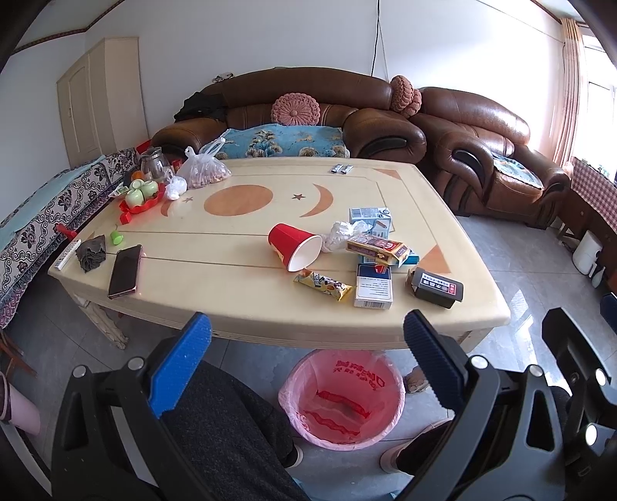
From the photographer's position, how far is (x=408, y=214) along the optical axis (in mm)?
602

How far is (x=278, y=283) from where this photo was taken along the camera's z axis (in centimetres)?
42.2

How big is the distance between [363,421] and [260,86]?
217.5 cm

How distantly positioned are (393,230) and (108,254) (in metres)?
0.761

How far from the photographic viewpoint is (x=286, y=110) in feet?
5.071

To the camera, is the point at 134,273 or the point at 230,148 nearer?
the point at 134,273

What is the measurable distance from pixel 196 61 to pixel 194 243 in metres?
2.328

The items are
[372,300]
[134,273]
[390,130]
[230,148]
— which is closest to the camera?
[372,300]

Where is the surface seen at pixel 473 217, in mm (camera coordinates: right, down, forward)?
(1258, -235, 1486)

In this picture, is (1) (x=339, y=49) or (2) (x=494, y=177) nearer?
(2) (x=494, y=177)

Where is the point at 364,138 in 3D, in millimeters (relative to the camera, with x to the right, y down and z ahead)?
(319, -630, 1241)

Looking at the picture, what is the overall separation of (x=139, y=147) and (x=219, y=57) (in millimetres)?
1324

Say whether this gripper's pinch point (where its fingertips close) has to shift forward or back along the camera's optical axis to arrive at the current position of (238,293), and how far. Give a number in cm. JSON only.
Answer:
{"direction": "forward", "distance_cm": 27.2}

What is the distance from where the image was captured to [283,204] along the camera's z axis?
647 mm

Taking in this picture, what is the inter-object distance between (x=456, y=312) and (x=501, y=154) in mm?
2091

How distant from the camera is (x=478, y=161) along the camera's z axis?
118.5 centimetres

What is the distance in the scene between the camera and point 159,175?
0.773 metres

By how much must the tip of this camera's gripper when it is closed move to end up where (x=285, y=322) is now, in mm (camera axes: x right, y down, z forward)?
(-37, 83, 231)

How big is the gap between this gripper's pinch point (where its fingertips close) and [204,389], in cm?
26.0

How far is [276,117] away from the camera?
1.560m

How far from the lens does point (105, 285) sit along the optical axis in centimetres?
39.7

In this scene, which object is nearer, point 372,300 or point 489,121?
point 372,300

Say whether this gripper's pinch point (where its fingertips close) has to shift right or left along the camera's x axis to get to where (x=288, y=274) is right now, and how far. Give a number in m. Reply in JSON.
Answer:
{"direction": "left", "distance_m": 0.037}

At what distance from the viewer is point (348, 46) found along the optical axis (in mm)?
1500

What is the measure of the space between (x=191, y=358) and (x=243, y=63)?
2435 millimetres

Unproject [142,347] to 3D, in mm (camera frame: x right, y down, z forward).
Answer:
(-695, 417, 745)

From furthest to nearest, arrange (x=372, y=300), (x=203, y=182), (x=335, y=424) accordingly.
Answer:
(x=203, y=182)
(x=335, y=424)
(x=372, y=300)
